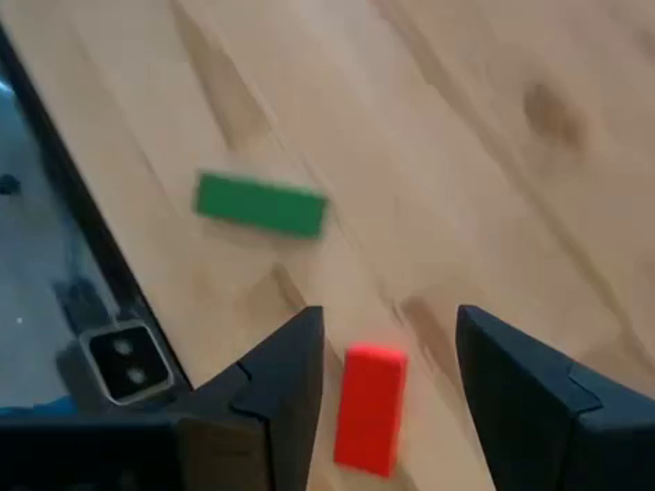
Question: With the point at (511, 36) as zero, what's the depth of the black frame rail at (82, 204)? [metres]
Answer: about 0.102m

Question: depth of the point at (507, 157)
[metres]
Answer: about 0.212m

Question: Tell me how far it is between the green block at (260, 204) and the red block at (369, 409). [metres]
Answer: about 0.121m

Question: Can you estimate how far the black frame rail at (82, 204) is from the point at (507, 157)? [metres]
Answer: about 0.272m

Question: How much farther from the viewer is the point at (28, 204) than the red block at (369, 409)? [metres]
Answer: about 1.347m

